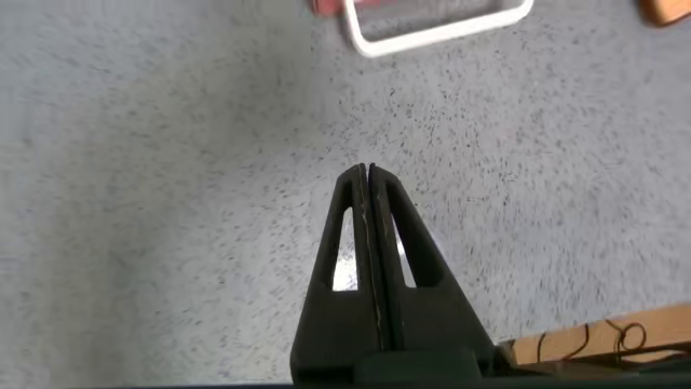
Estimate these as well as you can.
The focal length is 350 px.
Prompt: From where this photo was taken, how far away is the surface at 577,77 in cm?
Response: approximately 32.7 centimetres

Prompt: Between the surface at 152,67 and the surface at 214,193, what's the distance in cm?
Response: approximately 12.7 centimetres

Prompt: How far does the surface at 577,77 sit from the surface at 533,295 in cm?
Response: approximately 21.4 centimetres

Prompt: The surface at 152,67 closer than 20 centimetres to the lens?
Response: no

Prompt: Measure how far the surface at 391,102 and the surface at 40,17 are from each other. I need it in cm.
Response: approximately 32.3 centimetres

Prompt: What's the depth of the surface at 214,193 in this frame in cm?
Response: approximately 32.5 centimetres

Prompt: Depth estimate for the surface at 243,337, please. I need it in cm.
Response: approximately 33.9 centimetres

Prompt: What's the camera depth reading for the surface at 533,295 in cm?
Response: approximately 34.5 centimetres

